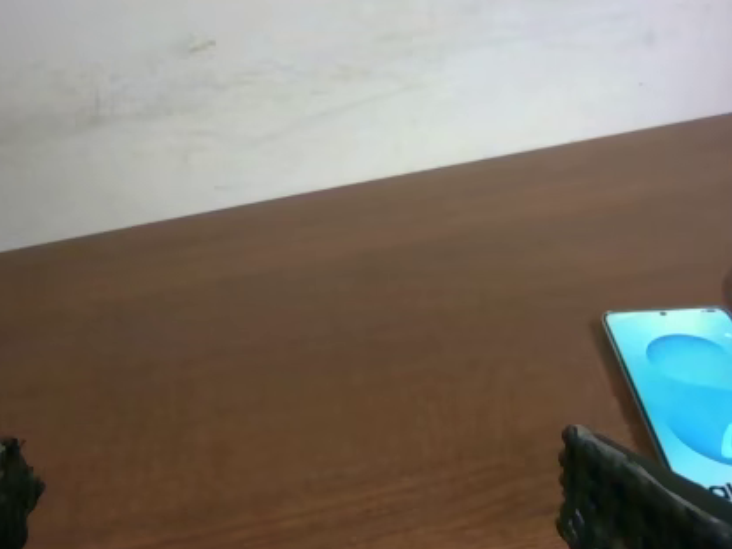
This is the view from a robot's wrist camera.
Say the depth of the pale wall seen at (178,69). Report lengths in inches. 20.8 inches.
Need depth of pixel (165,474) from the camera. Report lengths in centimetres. 30.5 centimetres.
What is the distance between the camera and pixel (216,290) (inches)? 18.2 inches.
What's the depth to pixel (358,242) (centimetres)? 50.6 centimetres.
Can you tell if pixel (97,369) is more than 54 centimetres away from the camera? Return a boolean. False
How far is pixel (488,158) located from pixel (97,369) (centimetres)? 44.8 centimetres.
